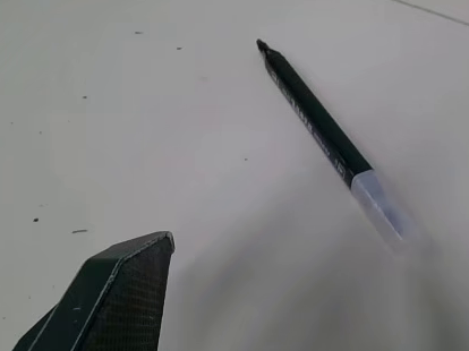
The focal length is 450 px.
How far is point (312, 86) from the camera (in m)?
0.195
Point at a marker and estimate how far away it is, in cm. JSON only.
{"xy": [389, 219], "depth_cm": 14.9}
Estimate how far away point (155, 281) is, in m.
0.092
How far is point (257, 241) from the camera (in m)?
0.155
